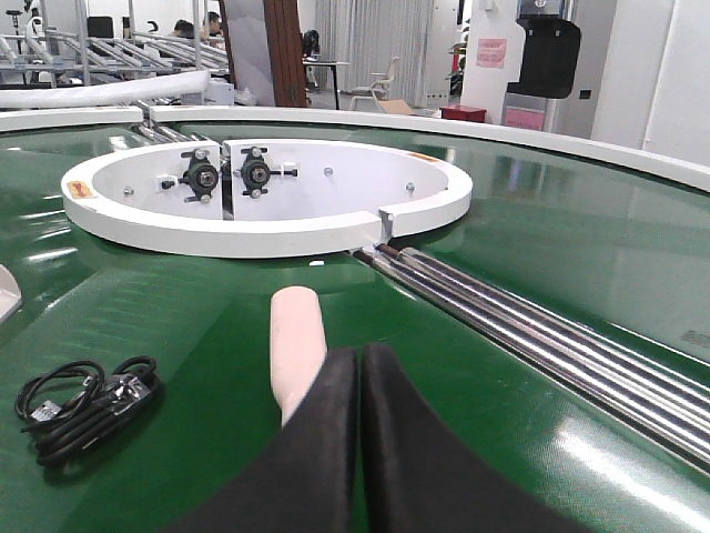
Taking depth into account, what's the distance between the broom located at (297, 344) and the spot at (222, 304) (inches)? Approx. 7.6 inches
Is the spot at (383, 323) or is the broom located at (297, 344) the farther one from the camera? The spot at (383, 323)
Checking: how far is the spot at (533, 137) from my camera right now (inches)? Approx. 57.5 inches
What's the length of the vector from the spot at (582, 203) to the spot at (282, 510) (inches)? Approx. 38.5 inches
